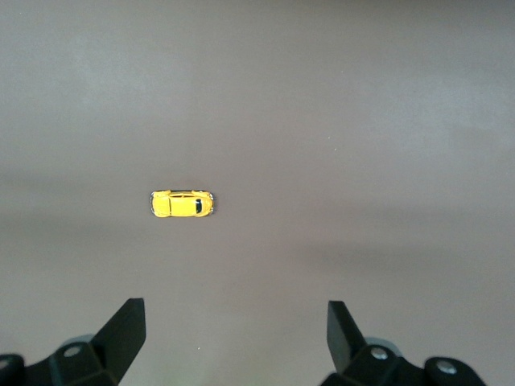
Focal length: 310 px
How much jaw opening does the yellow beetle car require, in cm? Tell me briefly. Best guess: 4.5 cm.
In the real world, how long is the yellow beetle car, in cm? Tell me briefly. Somewhere around 10.7 cm.
